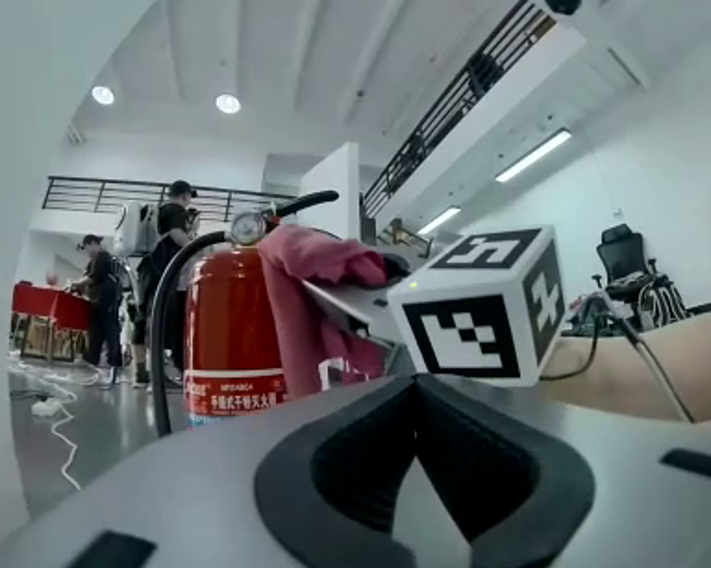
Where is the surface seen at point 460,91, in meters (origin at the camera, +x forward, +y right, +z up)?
(3.306, 1.438, 2.833)

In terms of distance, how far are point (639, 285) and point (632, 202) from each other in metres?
1.062

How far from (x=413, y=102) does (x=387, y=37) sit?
201.0 centimetres

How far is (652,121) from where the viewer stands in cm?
153.8

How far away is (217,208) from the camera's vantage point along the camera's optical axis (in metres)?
5.847

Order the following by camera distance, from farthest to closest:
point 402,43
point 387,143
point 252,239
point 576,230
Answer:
point 387,143 > point 402,43 > point 576,230 > point 252,239

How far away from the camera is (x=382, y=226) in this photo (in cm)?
542.0

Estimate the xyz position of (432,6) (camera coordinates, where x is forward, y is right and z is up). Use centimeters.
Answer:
(361.1, 117.8, 521.0)

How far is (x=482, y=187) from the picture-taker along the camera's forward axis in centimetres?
407.0

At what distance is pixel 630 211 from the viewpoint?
2.006 m

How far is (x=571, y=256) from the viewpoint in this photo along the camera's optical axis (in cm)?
283.1

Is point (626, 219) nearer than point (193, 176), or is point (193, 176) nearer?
point (626, 219)

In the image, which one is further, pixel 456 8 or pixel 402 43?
pixel 402 43

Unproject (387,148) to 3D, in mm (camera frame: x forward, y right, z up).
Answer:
(7484, 838, 3919)

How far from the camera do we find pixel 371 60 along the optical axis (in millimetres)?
4869

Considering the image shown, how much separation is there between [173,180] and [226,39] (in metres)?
3.107

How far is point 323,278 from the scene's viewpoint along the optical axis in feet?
0.799

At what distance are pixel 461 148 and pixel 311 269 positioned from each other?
3.435m

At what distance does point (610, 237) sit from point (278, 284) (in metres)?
3.461

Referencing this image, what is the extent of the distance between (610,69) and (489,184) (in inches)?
100.49

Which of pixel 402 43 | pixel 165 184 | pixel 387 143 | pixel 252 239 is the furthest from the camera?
pixel 387 143

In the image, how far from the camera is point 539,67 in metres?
1.711

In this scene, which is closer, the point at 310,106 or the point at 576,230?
the point at 576,230
